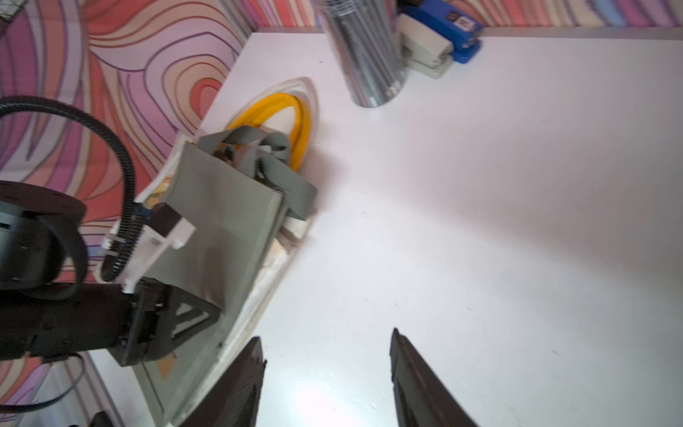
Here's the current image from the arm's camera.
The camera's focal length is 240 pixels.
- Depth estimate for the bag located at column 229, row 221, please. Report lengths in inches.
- Approximately 13.2 in.
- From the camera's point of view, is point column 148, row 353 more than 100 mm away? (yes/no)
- yes
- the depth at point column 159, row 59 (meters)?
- 0.478 m, roughly.
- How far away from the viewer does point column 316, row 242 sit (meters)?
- About 0.335 m from the camera.
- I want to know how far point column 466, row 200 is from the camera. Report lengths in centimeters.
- Estimated at 27.5 cm.
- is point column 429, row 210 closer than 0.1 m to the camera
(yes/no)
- no
